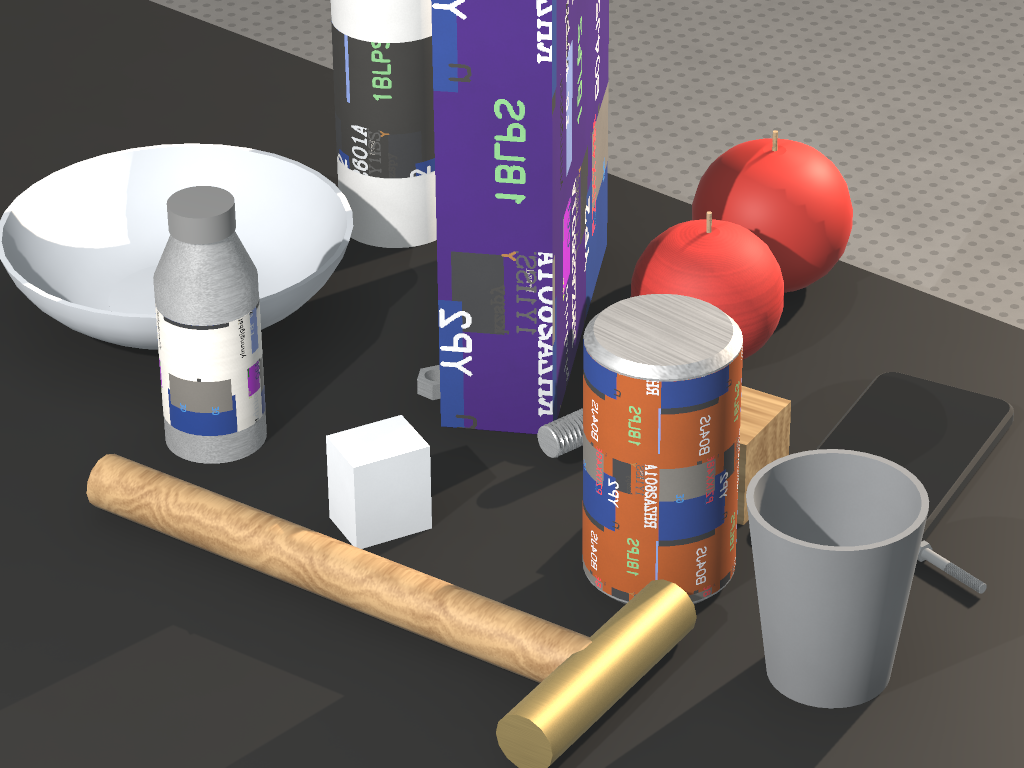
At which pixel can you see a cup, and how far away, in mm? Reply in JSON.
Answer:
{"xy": [833, 589], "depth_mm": 1299}

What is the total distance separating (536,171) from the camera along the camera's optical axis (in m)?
1.443

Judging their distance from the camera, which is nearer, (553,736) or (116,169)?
(553,736)

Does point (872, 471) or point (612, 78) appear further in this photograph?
point (612, 78)

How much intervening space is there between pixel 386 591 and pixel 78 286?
32.4 cm

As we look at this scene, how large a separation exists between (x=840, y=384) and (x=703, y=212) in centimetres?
11.4

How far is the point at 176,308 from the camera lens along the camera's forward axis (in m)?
1.459

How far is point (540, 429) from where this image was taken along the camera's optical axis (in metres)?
1.485

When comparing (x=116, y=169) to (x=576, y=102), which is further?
(x=116, y=169)

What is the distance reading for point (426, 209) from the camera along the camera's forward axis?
166.0cm

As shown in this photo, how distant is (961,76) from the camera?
129.40 inches

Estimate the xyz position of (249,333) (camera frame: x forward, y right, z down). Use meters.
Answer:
(1.474, -0.118, -0.023)

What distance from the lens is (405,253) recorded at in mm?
1662

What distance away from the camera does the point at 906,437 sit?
4.913ft

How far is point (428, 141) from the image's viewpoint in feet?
5.382

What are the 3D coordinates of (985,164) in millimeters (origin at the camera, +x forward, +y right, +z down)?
(3129, 451, -209)

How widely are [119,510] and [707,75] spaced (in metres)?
1.917

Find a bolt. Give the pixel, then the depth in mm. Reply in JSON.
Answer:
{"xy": [950, 568], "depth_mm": 1414}

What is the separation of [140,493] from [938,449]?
36.0 centimetres
